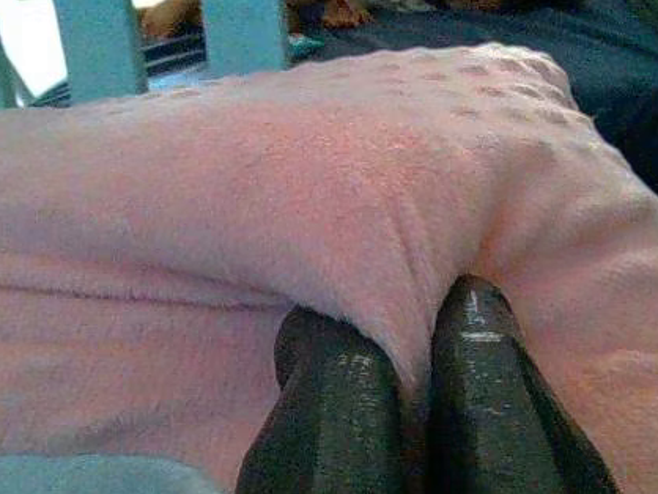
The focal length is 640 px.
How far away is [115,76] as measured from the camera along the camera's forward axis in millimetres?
385

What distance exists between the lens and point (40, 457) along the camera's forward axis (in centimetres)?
10.4

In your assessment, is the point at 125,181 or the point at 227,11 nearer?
the point at 125,181

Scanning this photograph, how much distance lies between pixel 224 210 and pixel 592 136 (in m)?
0.115

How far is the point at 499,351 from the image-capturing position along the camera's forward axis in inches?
2.79

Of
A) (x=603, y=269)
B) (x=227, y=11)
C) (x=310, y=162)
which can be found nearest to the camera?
(x=310, y=162)

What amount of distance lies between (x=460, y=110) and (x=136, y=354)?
8.7cm

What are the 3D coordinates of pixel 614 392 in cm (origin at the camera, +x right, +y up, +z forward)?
(4.7, -2.4, 10.2)

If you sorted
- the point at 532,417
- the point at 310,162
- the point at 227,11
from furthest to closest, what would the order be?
the point at 227,11 > the point at 310,162 > the point at 532,417

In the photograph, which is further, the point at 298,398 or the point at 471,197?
the point at 471,197

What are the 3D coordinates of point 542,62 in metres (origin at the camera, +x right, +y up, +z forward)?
(0.083, 0.072, 0.246)

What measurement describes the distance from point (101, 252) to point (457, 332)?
0.065m

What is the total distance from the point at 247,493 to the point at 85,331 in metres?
0.060

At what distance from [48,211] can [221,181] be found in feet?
0.122

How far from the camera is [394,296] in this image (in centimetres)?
7.4

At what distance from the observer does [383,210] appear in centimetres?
8.2

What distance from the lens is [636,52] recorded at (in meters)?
0.821

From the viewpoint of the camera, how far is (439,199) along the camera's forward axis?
0.301 feet

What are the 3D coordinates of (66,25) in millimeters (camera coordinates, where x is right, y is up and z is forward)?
(-152, 128, 378)

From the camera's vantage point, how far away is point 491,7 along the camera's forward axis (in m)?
1.006

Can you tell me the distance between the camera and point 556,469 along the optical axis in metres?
0.061

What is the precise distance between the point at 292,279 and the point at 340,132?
0.029m

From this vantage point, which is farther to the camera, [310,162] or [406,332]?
[310,162]
